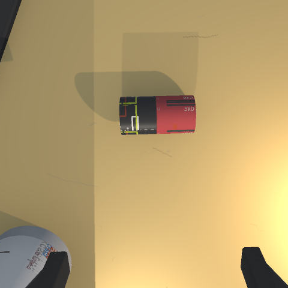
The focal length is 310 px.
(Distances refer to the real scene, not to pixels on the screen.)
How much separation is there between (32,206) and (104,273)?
8.0cm

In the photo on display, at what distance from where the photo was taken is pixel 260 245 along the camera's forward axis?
9.98 inches

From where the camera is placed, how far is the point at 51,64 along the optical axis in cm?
22.0

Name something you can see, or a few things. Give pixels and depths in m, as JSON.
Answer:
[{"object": "battery", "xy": [157, 114], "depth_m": 0.202}]

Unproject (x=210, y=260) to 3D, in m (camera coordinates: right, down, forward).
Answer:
(0.055, 0.096, 0.257)

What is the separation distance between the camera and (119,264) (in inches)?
10.15

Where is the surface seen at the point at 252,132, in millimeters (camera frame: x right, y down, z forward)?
(81, -9, 231)

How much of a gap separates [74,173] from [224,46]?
5.63 inches

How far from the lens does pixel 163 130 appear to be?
208mm

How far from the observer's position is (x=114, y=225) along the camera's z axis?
249 mm

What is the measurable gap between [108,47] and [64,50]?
0.03 metres

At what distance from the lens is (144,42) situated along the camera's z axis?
0.710ft

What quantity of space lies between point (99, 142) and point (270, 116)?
12.8 cm

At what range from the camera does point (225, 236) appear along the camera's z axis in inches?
9.91

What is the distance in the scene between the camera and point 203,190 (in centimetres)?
24.2
